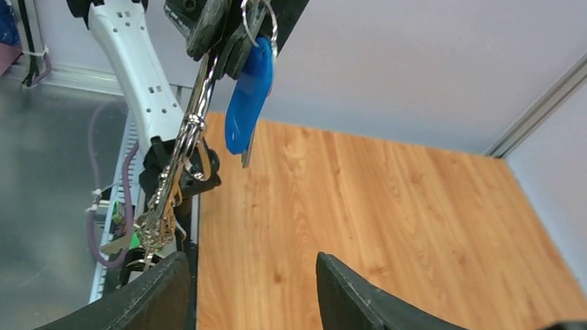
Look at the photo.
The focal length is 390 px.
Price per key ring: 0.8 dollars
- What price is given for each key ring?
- 0.8 dollars
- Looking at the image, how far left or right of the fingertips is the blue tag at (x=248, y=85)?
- right 0.3 cm
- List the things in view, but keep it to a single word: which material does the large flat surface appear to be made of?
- Wood
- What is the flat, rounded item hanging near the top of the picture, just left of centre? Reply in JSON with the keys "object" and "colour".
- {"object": "tag-like piece", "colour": "blue"}
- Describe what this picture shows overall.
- The view looks over a wooden surface with a pale wall behind it, and two dark gripper fingers reach in from the bottom edge. On the left, a white and black mechanical arm and some metal parts hang over the edge of the wood, with a flat blue piece among them. A grey floor and some cables can be seen at the far left.
